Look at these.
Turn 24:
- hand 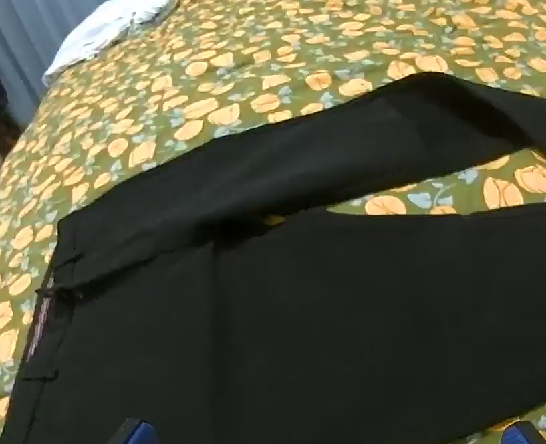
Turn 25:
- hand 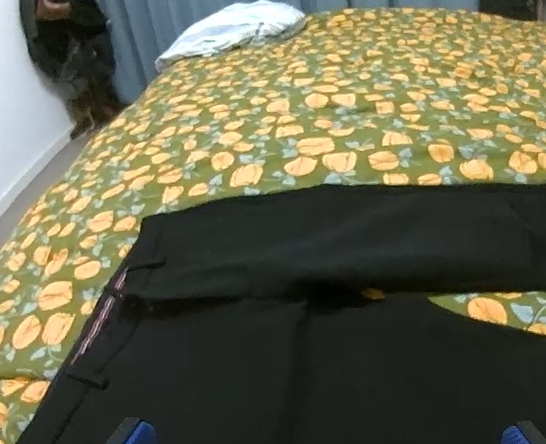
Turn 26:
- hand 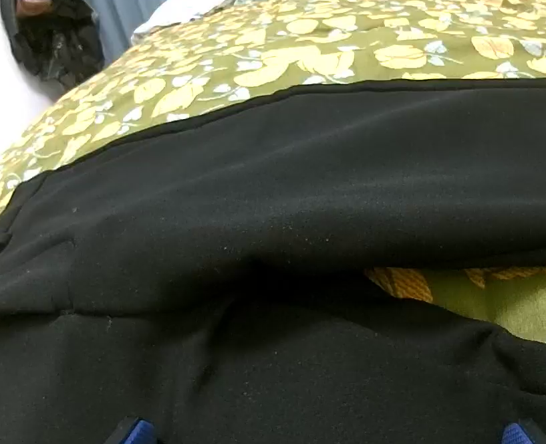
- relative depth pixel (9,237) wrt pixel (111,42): -205.5 cm
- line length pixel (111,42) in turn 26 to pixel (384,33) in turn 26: 241.2 cm
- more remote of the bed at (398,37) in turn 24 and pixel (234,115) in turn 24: The bed at (398,37) in turn 24
